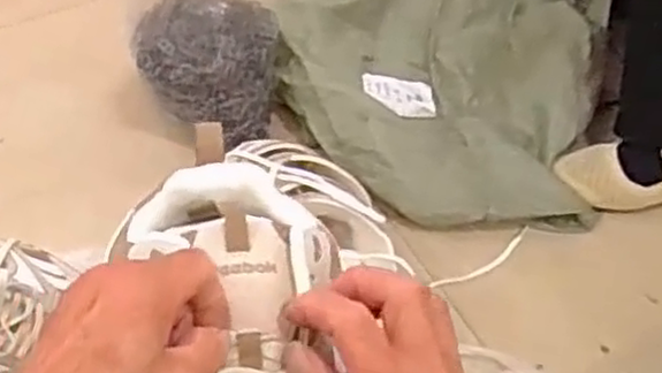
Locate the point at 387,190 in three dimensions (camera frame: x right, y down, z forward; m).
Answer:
(0.068, 0.004, 1.036)

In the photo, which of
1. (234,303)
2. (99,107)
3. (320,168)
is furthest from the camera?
(99,107)

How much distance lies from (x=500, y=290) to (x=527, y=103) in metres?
0.277

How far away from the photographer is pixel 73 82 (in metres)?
1.133

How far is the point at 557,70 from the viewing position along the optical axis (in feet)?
3.773

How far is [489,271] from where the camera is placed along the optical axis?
3.395 ft

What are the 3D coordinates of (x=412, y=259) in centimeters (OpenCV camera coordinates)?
(9.6, 8.8, 101.4)

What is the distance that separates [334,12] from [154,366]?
935 mm

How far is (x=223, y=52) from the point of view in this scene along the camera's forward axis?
39.60 inches

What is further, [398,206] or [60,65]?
[60,65]

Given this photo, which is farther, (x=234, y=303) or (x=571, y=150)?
(x=571, y=150)

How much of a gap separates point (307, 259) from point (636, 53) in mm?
835

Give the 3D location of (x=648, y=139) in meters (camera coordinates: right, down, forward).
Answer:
(0.393, -0.062, 1.084)

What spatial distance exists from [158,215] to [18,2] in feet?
3.142

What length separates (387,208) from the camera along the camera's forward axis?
3.372 ft

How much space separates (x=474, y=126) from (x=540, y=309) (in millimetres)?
238

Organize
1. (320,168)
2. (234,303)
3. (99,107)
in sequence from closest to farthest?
1. (234,303)
2. (320,168)
3. (99,107)

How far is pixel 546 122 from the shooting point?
3.704ft

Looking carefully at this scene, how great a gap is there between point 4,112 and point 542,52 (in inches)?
30.28

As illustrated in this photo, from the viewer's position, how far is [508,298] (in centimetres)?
101.7

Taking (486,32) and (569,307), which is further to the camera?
(486,32)

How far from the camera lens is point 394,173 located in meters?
1.036

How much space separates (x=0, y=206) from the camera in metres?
1.017
